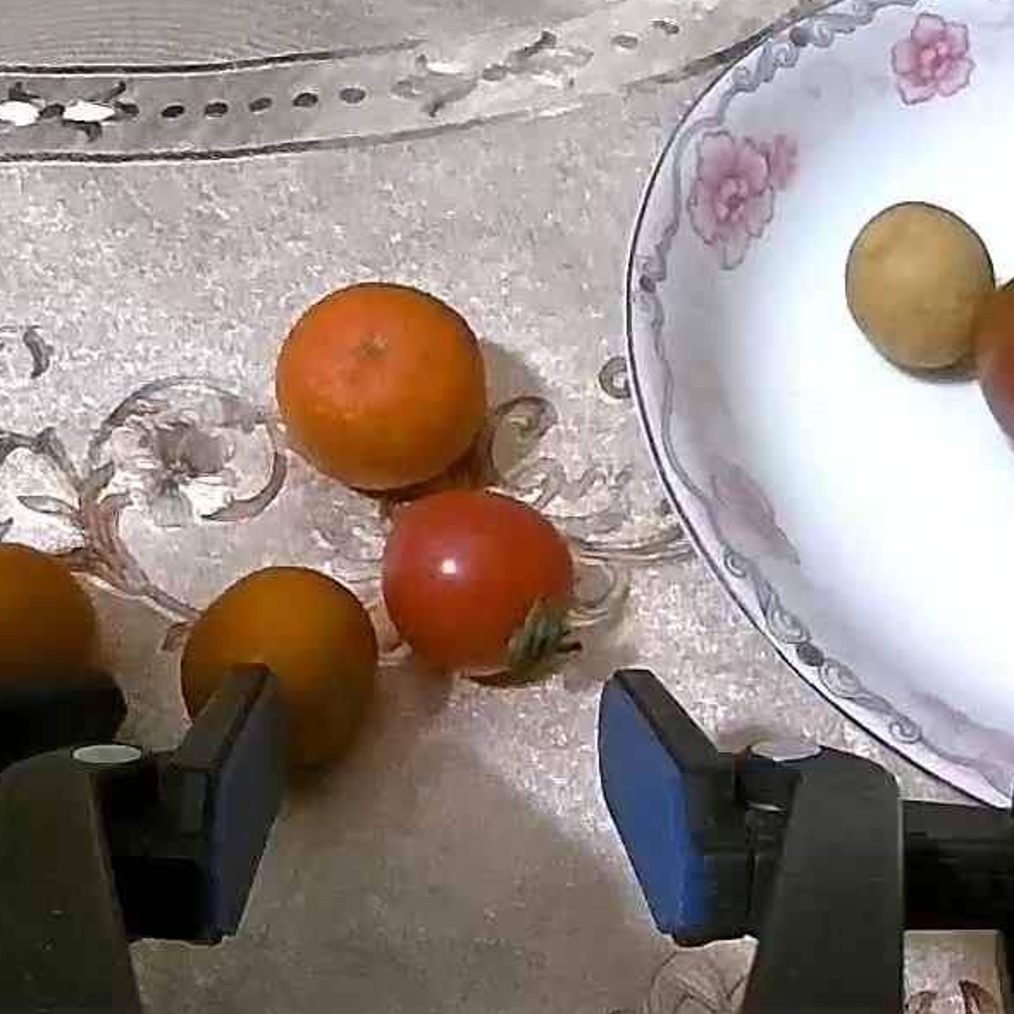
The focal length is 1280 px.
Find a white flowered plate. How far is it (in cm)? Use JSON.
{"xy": [868, 515], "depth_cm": 19.9}
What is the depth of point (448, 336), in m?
0.21
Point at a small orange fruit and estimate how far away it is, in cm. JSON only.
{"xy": [379, 383], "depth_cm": 20.5}
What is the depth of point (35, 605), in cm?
18.7
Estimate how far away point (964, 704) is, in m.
0.17
